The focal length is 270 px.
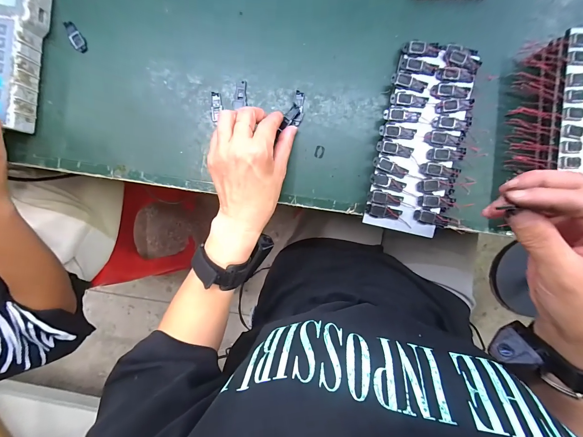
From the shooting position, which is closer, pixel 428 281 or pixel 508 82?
pixel 508 82

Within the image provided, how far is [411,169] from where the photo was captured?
300 millimetres

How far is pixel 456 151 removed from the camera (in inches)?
11.49

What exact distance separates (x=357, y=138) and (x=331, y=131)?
3.2cm

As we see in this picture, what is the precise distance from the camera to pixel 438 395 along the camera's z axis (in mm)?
202

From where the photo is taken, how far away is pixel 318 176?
326 millimetres

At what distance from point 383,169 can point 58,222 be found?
56.8cm

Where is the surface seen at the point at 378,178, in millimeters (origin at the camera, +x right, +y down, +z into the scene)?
(99, -46, 301)

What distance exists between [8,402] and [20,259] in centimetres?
93.9

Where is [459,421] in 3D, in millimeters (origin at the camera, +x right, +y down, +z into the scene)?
(118, 142, 185)

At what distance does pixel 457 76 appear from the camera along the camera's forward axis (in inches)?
11.28

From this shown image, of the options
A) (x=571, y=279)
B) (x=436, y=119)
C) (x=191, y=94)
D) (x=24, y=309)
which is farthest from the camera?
(x=24, y=309)

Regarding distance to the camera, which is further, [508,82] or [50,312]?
[50,312]

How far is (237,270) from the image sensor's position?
29.7 centimetres

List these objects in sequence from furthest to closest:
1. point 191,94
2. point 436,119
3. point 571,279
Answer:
point 191,94, point 436,119, point 571,279

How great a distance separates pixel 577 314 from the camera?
7.47 inches

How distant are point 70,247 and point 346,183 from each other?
53.3 cm

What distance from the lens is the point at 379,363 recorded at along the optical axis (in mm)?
216

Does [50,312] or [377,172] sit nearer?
[377,172]

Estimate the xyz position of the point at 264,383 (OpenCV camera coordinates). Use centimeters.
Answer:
(-2.1, 12.5, 20.1)

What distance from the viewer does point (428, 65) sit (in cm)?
28.9

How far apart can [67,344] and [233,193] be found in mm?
419

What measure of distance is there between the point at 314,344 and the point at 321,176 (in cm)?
18.9
